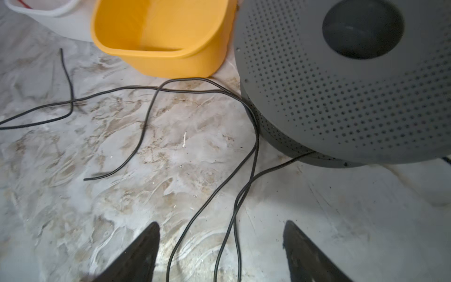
Query: Suppose the yellow plastic tub at <168, 36> doesn't move. Would the dark grey perforated spool at <367, 111> have to travel farther from the camera or closer to the camera to reach it?
Result: Farther.
Query: Hey, the gripper's getting a bit close to the dark grey perforated spool at <367, 111> — which way should it scoot sideways to back off?
Result: Left.
Query: Compared with the yellow plastic tub at <168, 36>, is the dark grey perforated spool at <367, 111> on the right or the left in the picture?
Result: Right.
Query: Should the gripper move down or up in the image to line up with the yellow plastic tub at <168, 36>?
Result: Up.
Query: Which way does the dark grey perforated spool at <367, 111> have to go in the picture to reach the yellow plastic tub at <168, 36>? Up or down?
Result: Up.
